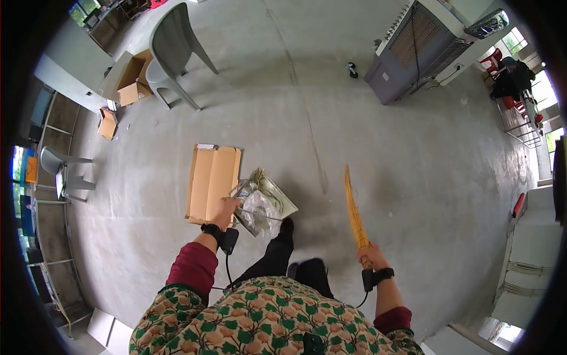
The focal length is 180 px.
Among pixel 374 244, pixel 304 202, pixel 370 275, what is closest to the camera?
pixel 370 275

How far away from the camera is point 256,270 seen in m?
0.58

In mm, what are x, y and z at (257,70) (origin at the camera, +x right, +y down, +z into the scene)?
(-272, -918, 1294)

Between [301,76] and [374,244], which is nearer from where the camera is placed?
[374,244]

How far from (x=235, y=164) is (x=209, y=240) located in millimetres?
876

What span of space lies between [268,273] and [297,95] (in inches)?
48.17

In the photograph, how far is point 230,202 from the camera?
51.9cm

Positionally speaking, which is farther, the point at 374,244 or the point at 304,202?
the point at 304,202

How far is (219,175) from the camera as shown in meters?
1.21

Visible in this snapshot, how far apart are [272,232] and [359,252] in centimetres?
49.8

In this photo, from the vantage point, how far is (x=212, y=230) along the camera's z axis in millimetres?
424

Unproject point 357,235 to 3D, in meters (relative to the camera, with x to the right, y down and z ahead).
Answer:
(0.249, 0.204, 0.628)

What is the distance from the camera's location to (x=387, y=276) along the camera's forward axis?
398 mm

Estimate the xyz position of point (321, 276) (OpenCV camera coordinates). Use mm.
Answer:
(120, 370, 629)

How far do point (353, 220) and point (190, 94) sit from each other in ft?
4.97

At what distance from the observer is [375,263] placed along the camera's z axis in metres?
0.47

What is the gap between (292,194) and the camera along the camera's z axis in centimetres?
123.8

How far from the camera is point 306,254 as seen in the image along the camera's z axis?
117.3 centimetres

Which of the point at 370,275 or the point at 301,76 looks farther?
the point at 301,76

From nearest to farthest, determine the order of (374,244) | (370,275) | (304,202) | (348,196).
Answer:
(370,275)
(374,244)
(348,196)
(304,202)

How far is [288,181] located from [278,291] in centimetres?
101.8

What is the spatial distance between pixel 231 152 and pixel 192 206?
1.631 feet

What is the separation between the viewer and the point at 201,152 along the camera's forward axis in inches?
47.76
